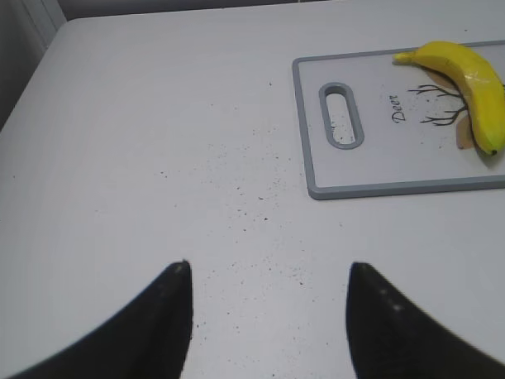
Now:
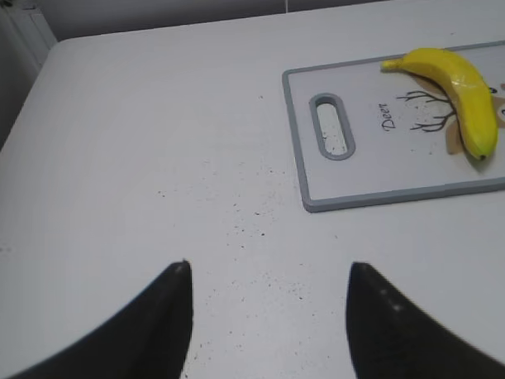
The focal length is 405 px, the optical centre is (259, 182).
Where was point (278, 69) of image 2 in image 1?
[288, 58]
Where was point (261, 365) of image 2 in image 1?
[258, 348]
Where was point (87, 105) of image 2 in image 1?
[93, 84]
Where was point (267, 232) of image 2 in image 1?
[270, 217]
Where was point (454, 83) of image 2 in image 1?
[467, 77]
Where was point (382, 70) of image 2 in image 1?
[394, 63]
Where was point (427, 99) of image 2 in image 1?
[439, 93]
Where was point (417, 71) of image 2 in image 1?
[430, 65]
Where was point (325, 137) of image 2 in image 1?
[333, 127]
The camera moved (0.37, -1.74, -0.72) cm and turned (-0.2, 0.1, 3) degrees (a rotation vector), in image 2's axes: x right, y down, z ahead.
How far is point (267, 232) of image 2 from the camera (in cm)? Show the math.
Same point in image 1: (270, 217)
Lens distortion: small
Without the rotation = (270, 217) rotated by (0.2, -0.1, -3) degrees = (271, 215)
Parallax in y = 215 - 232 = -17 px
Pixels from centre = 215 - 182 = 33 px
Depth = (focal length * move down - pixels from centre * move ahead) / parallax = (405 * (-1.74) - 33 * (-0.72)) / (-17) = (-704.7 - (-23.76)) / (-17) = -680.94 / (-17) = 40.1 cm
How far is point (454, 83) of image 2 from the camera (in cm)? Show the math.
Same point in image 1: (467, 77)
Lens distortion: small
Without the rotation = (467, 77) rotated by (0.2, -0.1, -3) degrees = (460, 65)
Parallax in y = 65 - 83 = -18 px
Pixels from centre = 65 - 182 = -117 px
Depth = (focal length * move down - pixels from centre * move ahead) / parallax = (405 * (-1.74) - (-117) * (-0.72)) / (-18) = (-704.7 - 84.24) / (-18) = -788.94 / (-18) = 43.8 cm
